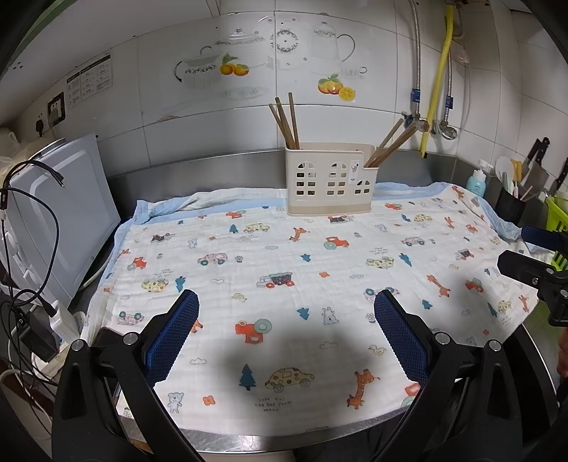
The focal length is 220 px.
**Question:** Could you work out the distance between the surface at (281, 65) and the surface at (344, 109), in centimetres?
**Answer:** 19.1 cm.

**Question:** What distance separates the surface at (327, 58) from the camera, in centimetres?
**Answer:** 39.6 cm.

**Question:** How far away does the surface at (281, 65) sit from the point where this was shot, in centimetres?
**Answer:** 39.5 cm.

